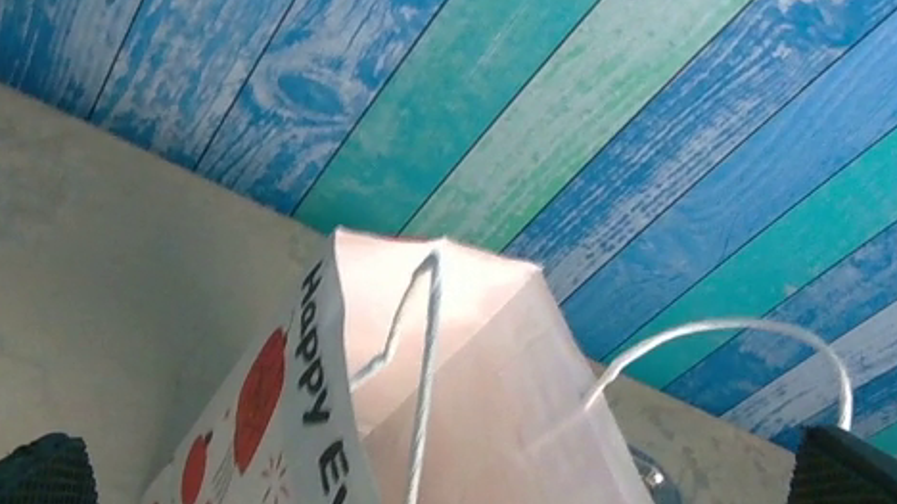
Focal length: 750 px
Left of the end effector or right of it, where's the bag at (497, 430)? Right.
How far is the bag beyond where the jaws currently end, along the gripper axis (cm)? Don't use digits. Twenty centimetres.
